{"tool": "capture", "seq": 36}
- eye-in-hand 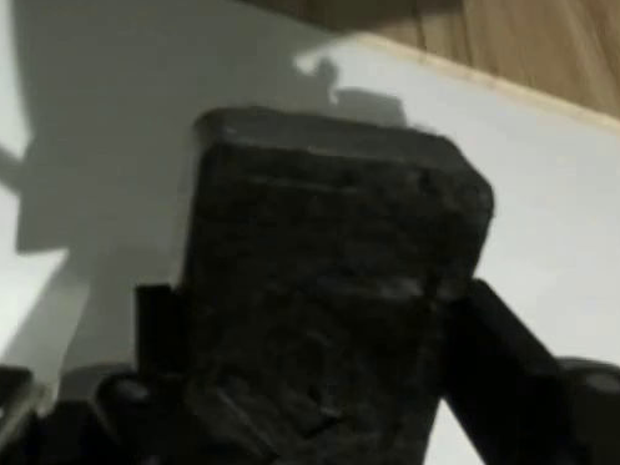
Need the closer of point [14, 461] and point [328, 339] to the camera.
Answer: point [14, 461]
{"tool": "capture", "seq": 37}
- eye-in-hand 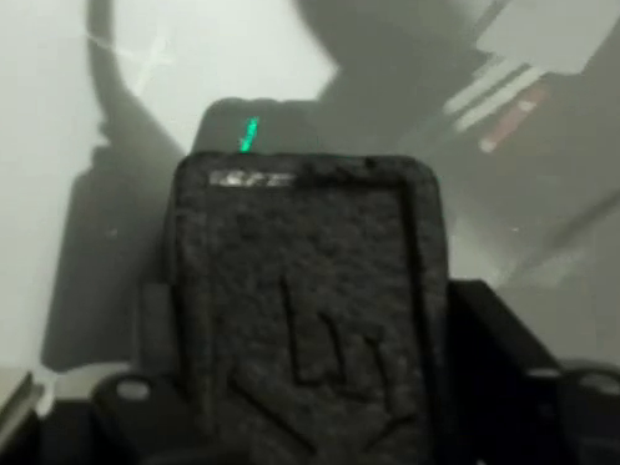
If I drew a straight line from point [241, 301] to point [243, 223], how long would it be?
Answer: around 0.015 metres
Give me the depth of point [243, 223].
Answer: around 0.162 metres
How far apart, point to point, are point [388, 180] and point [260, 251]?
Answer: around 0.028 metres
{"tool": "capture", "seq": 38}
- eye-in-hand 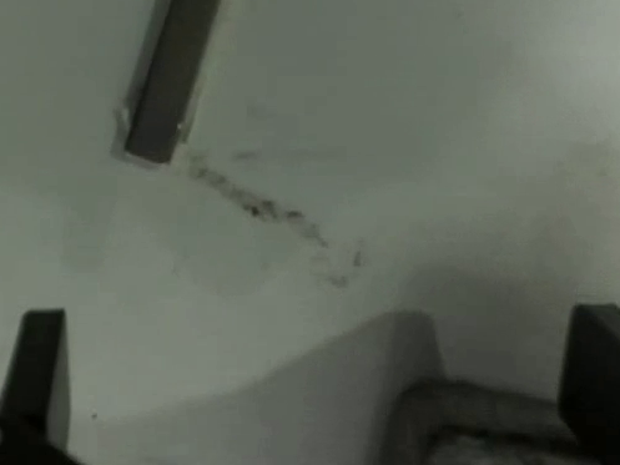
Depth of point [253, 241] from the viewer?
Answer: around 0.189 metres
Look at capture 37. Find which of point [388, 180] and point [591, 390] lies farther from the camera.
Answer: point [388, 180]
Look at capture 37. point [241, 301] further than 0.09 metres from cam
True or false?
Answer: true
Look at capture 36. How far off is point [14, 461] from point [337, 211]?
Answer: around 0.067 metres
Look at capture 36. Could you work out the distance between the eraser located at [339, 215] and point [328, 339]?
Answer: around 0.021 metres
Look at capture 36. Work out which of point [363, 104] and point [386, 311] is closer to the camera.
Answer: point [386, 311]
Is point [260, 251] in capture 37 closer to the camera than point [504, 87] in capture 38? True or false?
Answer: true
